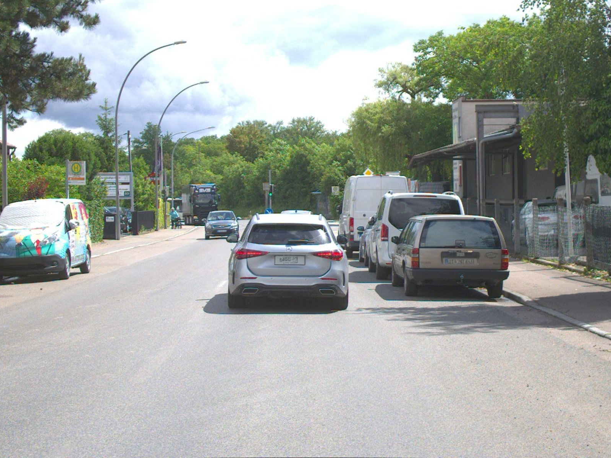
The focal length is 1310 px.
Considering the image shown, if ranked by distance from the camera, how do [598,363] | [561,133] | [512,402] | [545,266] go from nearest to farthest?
[512,402]
[598,363]
[561,133]
[545,266]

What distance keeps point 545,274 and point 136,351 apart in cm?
1565

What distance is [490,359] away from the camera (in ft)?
44.1

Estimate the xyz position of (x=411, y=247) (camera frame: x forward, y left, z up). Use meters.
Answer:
(24.13, -1.96, -0.34)

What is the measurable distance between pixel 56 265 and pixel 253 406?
1931 cm

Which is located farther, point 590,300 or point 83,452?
point 590,300

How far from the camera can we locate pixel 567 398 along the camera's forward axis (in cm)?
1073

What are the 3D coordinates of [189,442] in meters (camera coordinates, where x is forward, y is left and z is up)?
(8.56, 0.76, -1.39)

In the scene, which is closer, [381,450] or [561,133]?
[381,450]

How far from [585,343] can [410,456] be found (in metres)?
7.71

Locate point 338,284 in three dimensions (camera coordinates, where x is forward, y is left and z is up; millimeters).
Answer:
(18465, -465, -779)

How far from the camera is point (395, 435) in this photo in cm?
886

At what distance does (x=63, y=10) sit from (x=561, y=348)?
1442 centimetres

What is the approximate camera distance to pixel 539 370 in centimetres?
1268

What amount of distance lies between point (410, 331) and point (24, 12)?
1154 centimetres

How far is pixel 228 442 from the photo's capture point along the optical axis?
8.54 meters

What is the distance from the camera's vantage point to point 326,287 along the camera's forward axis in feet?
60.2

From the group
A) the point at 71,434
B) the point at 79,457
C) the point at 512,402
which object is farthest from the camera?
the point at 512,402

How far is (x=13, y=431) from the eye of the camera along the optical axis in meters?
9.00

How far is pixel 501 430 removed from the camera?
911cm

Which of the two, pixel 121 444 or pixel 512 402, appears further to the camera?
pixel 512 402

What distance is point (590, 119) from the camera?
20906 millimetres

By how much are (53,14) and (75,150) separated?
29784 millimetres
